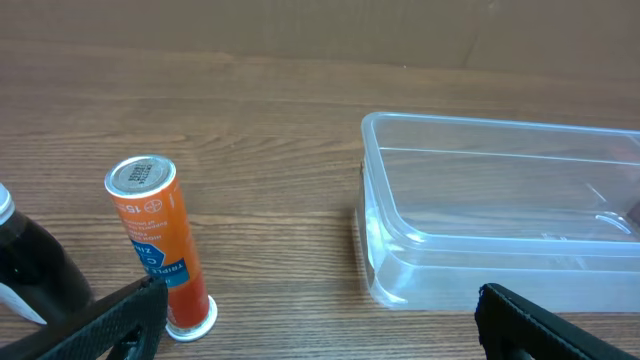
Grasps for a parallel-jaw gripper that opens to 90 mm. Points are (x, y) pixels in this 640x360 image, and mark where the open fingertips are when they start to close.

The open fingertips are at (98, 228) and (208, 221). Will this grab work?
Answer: Yes

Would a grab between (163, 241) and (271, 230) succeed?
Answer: No

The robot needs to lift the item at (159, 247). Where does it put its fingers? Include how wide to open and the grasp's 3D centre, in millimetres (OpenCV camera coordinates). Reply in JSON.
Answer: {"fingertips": [[98, 242], [209, 205]], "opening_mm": 49, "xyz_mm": [-77, 20, 153]}

